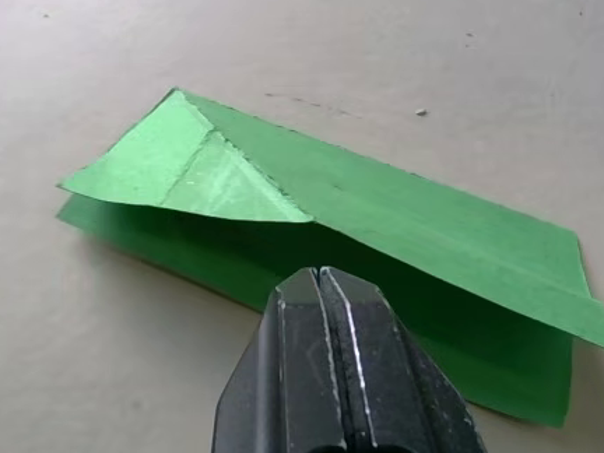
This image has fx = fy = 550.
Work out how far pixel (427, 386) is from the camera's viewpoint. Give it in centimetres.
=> 6.6 cm
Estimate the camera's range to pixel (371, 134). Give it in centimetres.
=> 19.8 cm
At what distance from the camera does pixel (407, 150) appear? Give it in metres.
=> 0.194 m
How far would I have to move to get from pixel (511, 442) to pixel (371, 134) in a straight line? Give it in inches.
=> 4.3 in
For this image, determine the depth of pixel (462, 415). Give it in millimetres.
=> 64 mm
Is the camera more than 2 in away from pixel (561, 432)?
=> Yep
